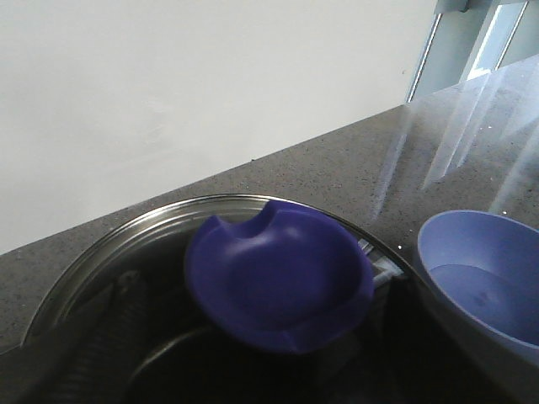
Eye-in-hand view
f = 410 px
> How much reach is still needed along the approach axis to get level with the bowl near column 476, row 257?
Looks like 24.4 cm.
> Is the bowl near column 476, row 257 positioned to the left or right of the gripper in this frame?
Hmm, right.
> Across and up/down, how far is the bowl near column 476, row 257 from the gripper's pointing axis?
Go 19.7 cm to the right and 12.9 cm down.
